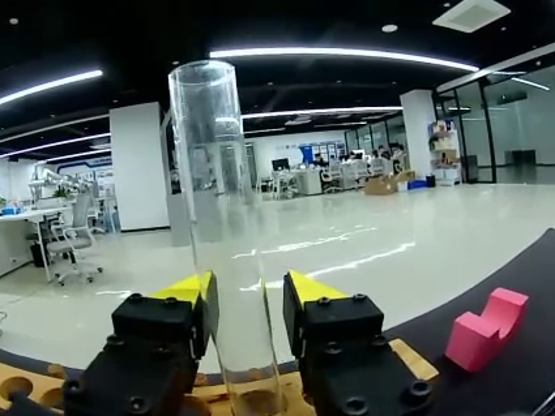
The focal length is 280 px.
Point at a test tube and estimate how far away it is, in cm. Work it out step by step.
Position in the image: (218, 196)
Edges: (193, 249), (259, 238)
Apparent span = sqrt((259 - 193)^2 + (249 - 238)^2) = 67 px
Physical span: about 2.4 cm
Distance from the camera = focal length * physical span / apparent span = 280 * 2.4 / 67 = 10.0 cm
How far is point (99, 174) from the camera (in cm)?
510.9
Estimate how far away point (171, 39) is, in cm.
332.5
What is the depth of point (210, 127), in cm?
9.3
